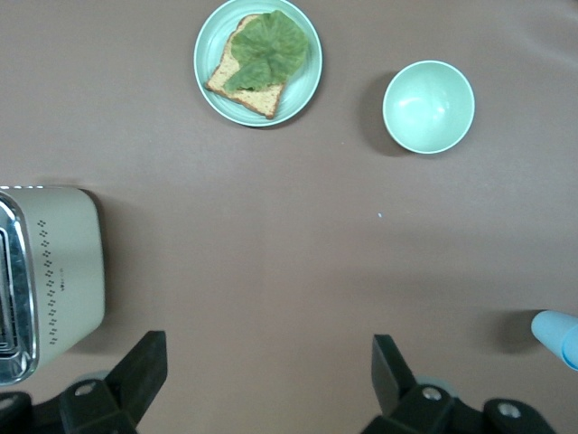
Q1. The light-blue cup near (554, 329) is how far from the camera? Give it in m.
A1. 0.555 metres.

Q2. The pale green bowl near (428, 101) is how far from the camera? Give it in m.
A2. 0.554 metres.

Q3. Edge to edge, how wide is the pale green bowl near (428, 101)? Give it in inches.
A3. 5.2 inches.

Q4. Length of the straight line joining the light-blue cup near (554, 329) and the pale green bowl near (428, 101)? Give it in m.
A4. 0.416 metres.

